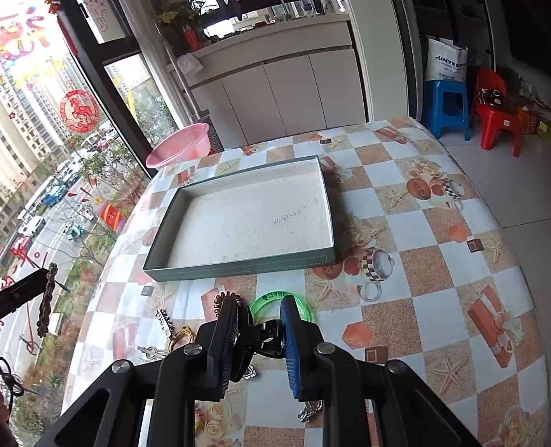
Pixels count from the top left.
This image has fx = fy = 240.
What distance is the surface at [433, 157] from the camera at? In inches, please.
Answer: approximately 14.8 in
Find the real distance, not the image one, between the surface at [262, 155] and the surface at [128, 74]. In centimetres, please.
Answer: approximately 128.7 cm
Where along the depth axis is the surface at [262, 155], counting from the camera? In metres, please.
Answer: approximately 0.535 m
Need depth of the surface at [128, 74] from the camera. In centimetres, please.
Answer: approximately 106.6 cm
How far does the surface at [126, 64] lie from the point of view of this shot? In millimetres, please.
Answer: approximately 1036 mm
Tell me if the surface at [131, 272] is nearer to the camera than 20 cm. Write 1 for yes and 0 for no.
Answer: 0
